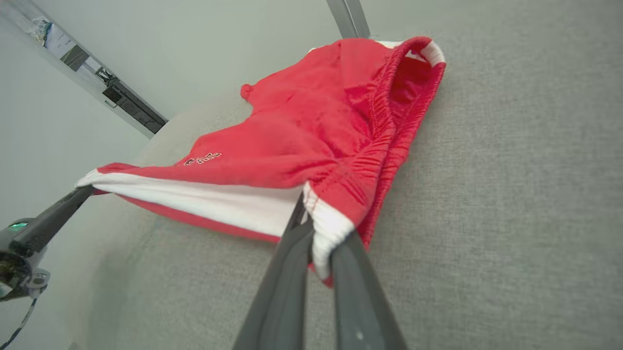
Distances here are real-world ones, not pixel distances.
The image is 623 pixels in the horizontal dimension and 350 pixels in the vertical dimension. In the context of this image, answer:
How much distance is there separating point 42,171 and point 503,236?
1.181 meters

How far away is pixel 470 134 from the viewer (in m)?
0.156

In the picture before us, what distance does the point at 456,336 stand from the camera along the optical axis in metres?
0.105

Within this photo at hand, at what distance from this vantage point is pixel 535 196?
0.119 meters

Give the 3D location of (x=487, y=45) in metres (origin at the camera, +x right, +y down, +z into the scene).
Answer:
(0.152, -0.112, 0.201)

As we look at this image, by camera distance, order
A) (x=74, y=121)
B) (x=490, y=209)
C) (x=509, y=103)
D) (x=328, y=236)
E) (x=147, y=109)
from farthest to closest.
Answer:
(x=147, y=109)
(x=74, y=121)
(x=509, y=103)
(x=490, y=209)
(x=328, y=236)

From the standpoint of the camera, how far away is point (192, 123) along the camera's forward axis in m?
0.442

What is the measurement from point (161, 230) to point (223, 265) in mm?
116

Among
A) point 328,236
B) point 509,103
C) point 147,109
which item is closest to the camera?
point 328,236

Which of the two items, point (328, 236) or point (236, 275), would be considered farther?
point (236, 275)

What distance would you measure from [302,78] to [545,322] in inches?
11.07

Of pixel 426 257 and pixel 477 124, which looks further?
pixel 477 124

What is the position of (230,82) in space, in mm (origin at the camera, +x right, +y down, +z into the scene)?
(-291, -336, 868)

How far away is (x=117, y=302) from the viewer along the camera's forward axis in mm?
239

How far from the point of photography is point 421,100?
176mm

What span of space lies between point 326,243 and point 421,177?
10.6cm

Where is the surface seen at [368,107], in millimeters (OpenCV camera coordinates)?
(45, -52, 186)

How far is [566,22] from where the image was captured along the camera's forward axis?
0.178m

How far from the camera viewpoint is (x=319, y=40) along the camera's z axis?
2.162 ft

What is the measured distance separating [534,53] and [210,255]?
0.989 feet

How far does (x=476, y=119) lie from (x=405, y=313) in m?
0.131

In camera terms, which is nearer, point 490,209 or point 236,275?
point 490,209

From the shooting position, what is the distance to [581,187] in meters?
0.112
